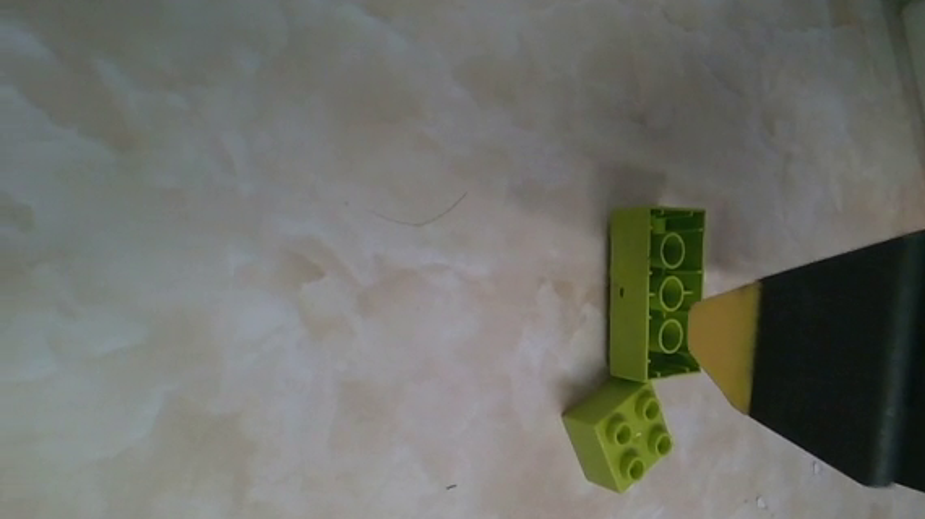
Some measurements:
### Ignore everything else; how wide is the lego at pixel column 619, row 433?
Around 0.035 m

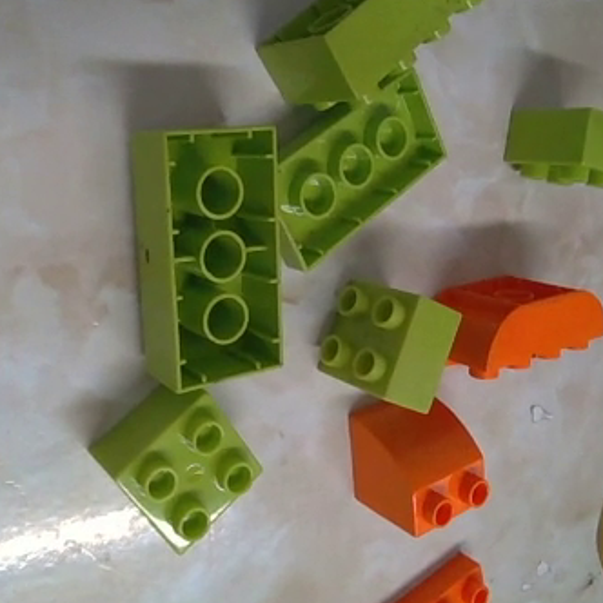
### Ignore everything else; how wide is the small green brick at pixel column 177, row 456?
Around 0.031 m

